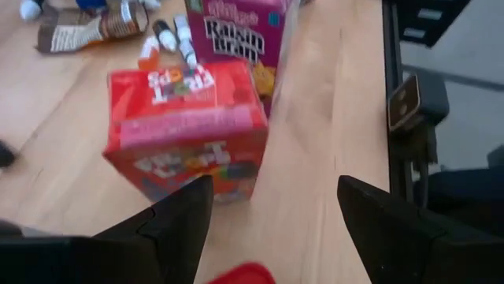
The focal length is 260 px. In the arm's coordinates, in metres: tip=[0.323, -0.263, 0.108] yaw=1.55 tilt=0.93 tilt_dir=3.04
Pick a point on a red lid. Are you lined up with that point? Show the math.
Red lid: pixel (247, 269)
Going straight down, the gripper lands at: (252, 244)
Offset right in the picture ~ -0.003 m
Offset up in the picture ~ -0.018 m
Picture right, in the arm's axes = (cos(yaw), sin(yaw)) = (cos(1.55), sin(1.55)) = (0.021, 1.000)
Picture up, in the arm's axes = (-sin(yaw), cos(yaw)) = (-1.000, 0.021)
Move = offset right * picture right + offset up * picture up = -0.003 * (0.021, 1.000) + (-0.018) * (-1.000, 0.021) = (0.018, -0.003) m
Target = tip + move = (0.323, -0.263) + (0.018, -0.003) = (0.341, -0.266) m
Length of the move = sqrt(0.018**2 + (-0.003)**2) = 0.018 m
Lined up (within 0.02 m)? 0.018 < 0.02, so yes
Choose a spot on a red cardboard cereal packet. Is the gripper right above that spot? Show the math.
Red cardboard cereal packet: pixel (187, 128)
Going straight down, the gripper lands at: (252, 244)
Offset right in the picture ~ -0.038 m
Offset up in the picture ~ 0.019 m
Picture right, in the arm's axes = (cos(yaw), sin(yaw)) = (cos(1.55), sin(1.55)) = (0.021, 1.000)
Picture up, in the arm's axes = (-sin(yaw), cos(yaw)) = (-1.000, 0.021)
Move = offset right * picture right + offset up * picture up = -0.038 * (0.021, 1.000) + 0.019 * (-1.000, 0.021) = (-0.020, -0.038) m
Target = tip + move = (0.323, -0.263) + (-0.020, -0.038) = (0.303, -0.301) m
Length of the move = sqrt((-0.020)**2 + (-0.038)**2) = 0.043 m
Lined up (within 0.02 m)? 0.043 >= 0.02, so no
